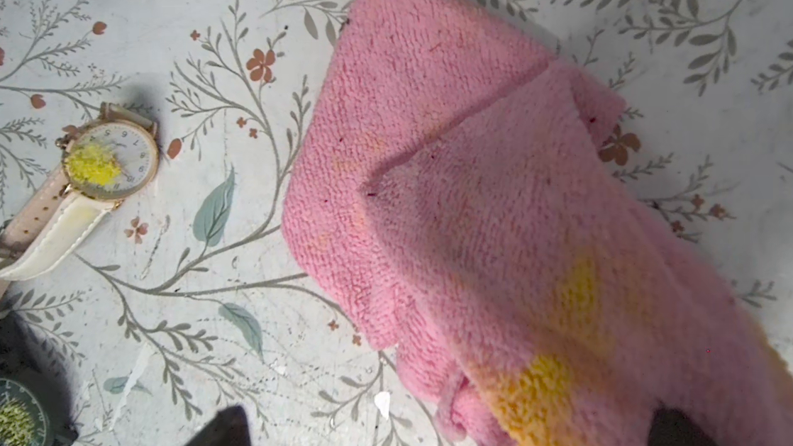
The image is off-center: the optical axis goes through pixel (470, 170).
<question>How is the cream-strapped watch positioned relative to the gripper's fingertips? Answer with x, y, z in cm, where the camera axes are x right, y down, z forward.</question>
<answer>[-13.7, -5.4, 9.4]</answer>
